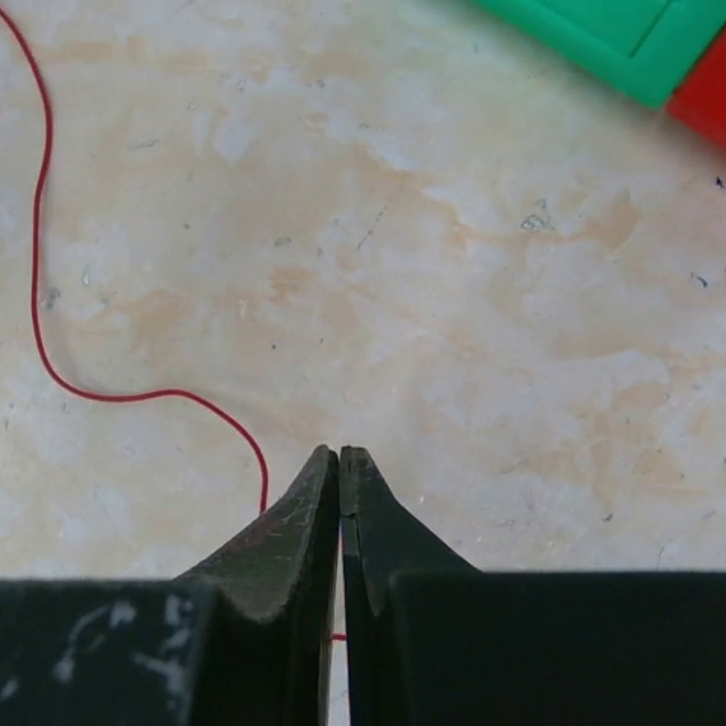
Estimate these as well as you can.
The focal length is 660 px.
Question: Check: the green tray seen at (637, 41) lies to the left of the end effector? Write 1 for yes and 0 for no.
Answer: 0

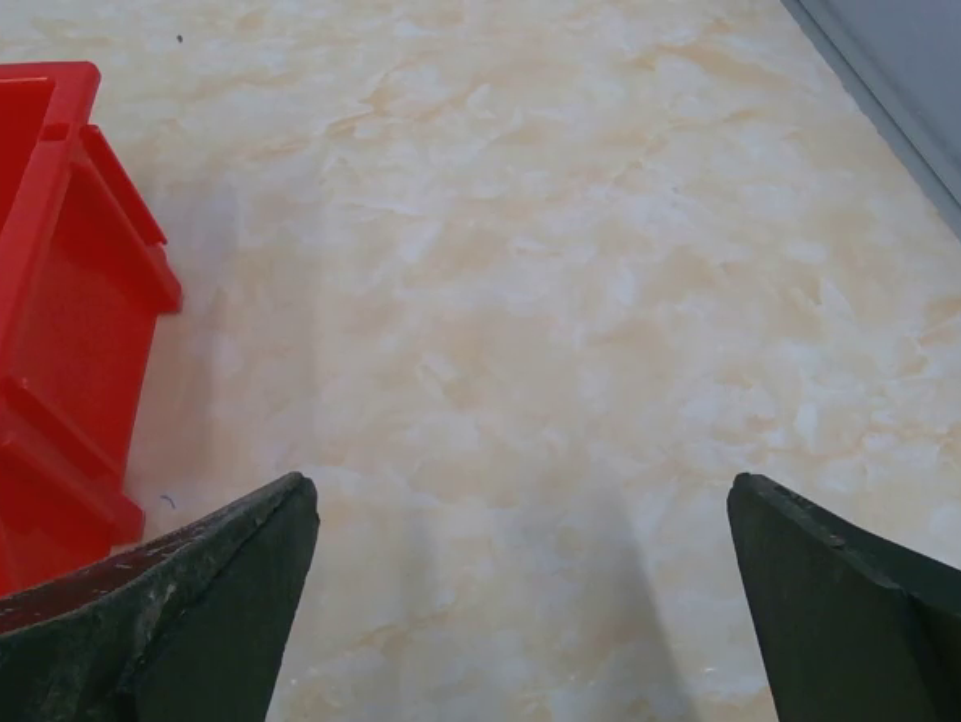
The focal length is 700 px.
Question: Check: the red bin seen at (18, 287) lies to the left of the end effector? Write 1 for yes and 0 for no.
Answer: 1

